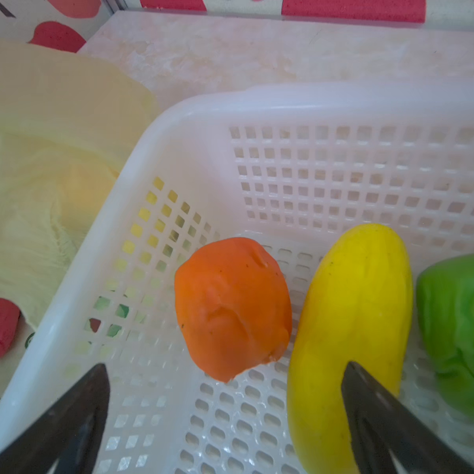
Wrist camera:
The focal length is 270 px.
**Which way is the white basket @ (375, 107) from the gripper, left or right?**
right

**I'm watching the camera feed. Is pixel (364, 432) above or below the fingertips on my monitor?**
below

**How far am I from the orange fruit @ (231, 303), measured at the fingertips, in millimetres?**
36 millimetres

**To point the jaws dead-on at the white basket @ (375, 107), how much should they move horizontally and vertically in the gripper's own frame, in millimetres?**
right 75 millimetres, up 78 millimetres

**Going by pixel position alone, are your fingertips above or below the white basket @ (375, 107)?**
below

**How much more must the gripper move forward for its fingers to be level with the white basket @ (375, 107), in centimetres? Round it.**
8 centimetres

